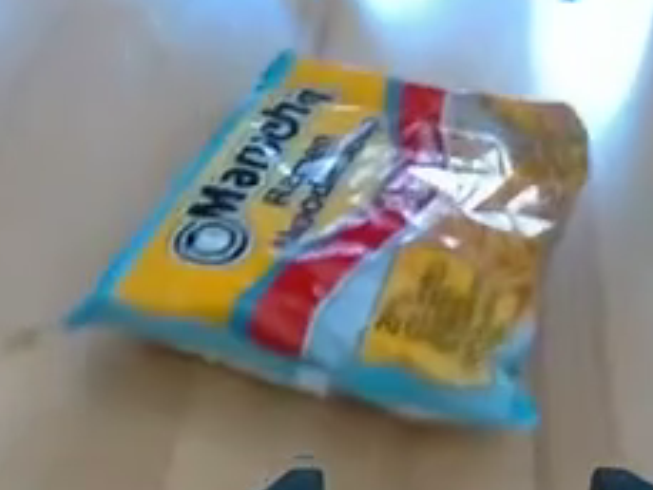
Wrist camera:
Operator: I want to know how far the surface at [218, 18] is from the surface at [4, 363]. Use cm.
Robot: 19.6 centimetres
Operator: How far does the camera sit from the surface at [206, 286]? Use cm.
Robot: 23.6 centimetres
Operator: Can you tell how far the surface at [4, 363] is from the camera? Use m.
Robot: 0.256 metres
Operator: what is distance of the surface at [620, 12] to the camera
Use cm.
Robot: 42.6 centimetres
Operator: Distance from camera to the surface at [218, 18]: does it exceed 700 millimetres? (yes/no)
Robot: no
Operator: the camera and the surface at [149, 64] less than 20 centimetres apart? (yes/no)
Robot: no
